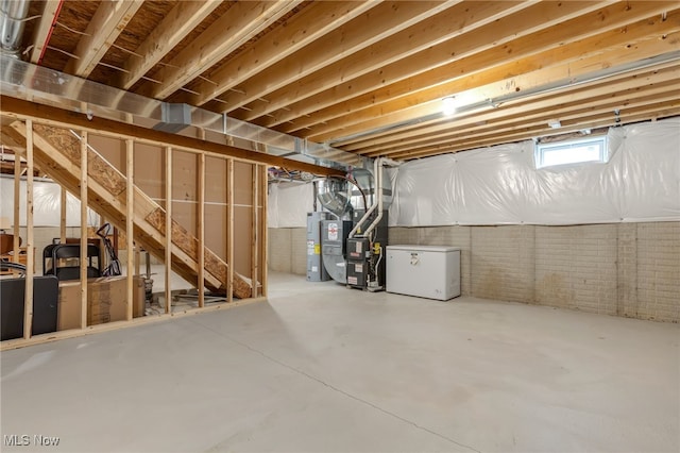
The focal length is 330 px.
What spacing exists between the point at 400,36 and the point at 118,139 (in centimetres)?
321

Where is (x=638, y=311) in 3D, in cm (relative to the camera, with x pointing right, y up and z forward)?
(359, -102, 395)

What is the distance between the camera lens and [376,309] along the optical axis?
4.35 m

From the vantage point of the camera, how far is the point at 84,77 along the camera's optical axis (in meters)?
2.95

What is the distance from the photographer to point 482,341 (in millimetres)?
3102

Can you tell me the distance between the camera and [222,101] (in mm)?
3646

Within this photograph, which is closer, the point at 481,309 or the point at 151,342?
the point at 151,342

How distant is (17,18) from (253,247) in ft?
10.9

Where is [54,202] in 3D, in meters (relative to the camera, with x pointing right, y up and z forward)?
(-7.47, 0.63, 8.59)

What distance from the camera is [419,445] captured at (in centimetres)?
162

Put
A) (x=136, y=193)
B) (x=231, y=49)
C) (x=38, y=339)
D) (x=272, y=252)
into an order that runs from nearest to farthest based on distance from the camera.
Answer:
(x=231, y=49), (x=38, y=339), (x=136, y=193), (x=272, y=252)

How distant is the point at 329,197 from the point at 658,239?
4.77 meters

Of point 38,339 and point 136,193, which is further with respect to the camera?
point 136,193

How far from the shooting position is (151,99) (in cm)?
336

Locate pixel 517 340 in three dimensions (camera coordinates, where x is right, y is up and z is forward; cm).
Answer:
(170, -109, 313)

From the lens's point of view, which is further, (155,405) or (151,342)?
(151,342)

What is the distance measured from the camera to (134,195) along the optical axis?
3734 mm

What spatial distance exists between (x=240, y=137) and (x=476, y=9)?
9.32ft

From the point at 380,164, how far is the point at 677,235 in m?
3.89

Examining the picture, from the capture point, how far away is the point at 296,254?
26.6 ft

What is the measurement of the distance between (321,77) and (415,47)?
0.98m

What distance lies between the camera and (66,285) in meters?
3.41

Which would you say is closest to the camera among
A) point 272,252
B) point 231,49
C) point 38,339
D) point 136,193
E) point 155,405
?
point 155,405
